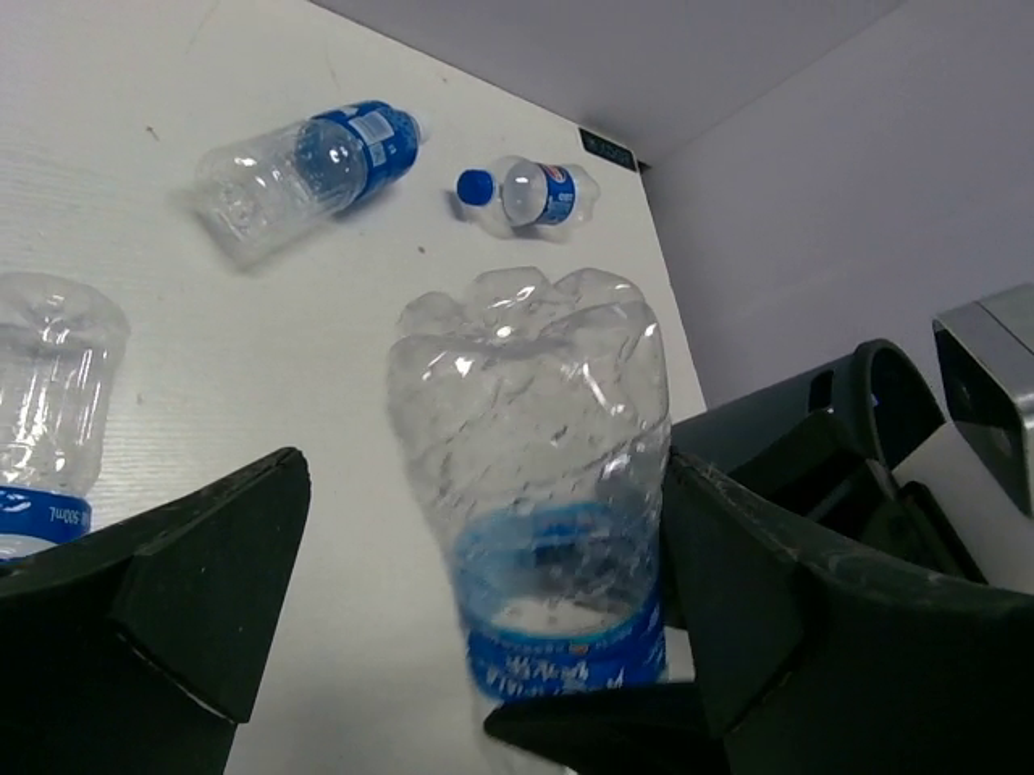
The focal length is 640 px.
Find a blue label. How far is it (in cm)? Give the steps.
Position in the image: (558, 209)
Opposite edges: (554, 223), (559, 167)
Apparent size = √((559 - 554)² + (223 - 167)²) = 56 px
Actual size ≈ 5.1 cm
Depth = focal length · actual size / apparent size = 640 · 5.1 / 56 = 58.3 cm
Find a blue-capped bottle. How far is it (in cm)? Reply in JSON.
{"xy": [519, 197], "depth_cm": 57.1}
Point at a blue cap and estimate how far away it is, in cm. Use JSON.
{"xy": [475, 186], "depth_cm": 54.1}
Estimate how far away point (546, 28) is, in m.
0.60
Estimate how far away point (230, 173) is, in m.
0.42
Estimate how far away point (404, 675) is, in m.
0.40
